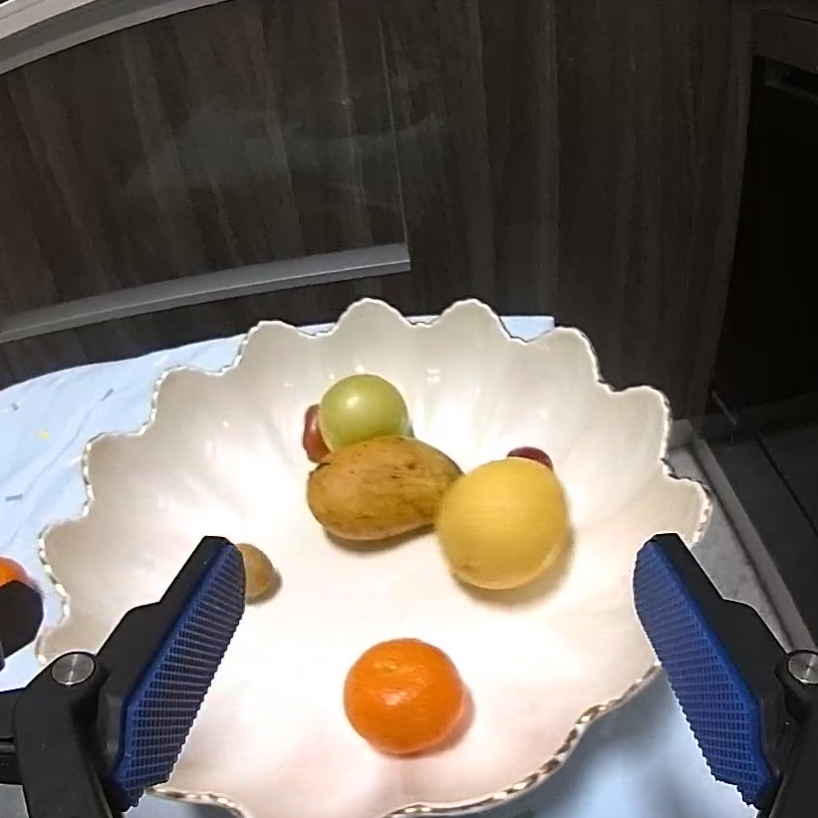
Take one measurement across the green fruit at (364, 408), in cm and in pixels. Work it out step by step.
Real size ≈ 4.7 cm
Opposite edges: (318, 418), (404, 400)
Apparent size = √((404 − 318)² + (418 − 400)²) = 88 px
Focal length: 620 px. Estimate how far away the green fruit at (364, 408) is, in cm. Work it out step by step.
Depth = focal length × real size ÷ apparent size = 620 × 4.7 ÷ 88 = 33.1 cm
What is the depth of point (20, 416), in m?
0.413
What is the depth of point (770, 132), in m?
0.557
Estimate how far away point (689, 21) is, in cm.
56.3
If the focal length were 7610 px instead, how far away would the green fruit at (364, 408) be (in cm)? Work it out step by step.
Depth = focal length × real size ÷ apparent size = 7610 × 4.7 ÷ 88 = 406.4 cm
